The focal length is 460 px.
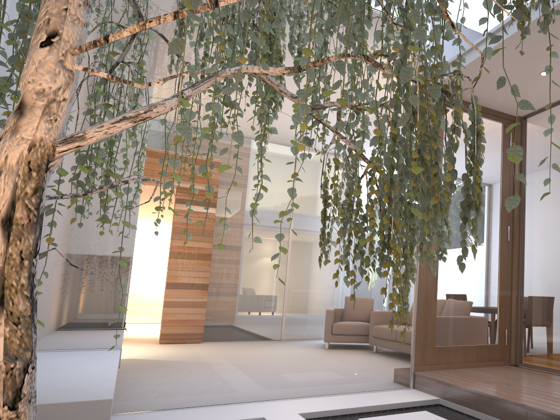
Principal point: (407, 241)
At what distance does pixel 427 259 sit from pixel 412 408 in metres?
2.60

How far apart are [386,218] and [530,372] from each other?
3.36m

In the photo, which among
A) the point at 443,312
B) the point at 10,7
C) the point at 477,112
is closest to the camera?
the point at 477,112

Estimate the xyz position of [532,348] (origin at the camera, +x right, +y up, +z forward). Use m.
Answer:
(1.16, -0.99, 4.23)

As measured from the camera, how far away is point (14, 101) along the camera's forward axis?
1.13 meters

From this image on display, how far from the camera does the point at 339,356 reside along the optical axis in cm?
350

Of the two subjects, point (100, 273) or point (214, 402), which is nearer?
point (100, 273)

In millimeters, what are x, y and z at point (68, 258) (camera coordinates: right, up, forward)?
(-1994, -101, 2693)

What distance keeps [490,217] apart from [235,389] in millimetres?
2625

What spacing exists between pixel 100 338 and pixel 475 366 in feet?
9.42

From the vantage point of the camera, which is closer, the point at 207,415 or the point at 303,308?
the point at 207,415

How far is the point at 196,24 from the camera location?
52.3 inches

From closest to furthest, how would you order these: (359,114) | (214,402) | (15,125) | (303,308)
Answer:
1. (15,125)
2. (359,114)
3. (214,402)
4. (303,308)

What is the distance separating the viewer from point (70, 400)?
1504 mm

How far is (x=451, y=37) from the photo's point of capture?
129cm

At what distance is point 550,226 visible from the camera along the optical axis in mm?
4201

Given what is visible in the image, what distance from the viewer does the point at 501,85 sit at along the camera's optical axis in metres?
0.88

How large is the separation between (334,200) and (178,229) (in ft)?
5.63

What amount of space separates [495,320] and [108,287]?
310 cm

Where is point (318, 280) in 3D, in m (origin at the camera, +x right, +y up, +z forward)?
(-0.68, -0.29, 3.46)

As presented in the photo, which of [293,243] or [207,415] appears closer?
[207,415]

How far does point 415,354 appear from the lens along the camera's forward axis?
12.6 feet

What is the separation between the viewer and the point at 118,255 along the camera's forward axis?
2822 mm
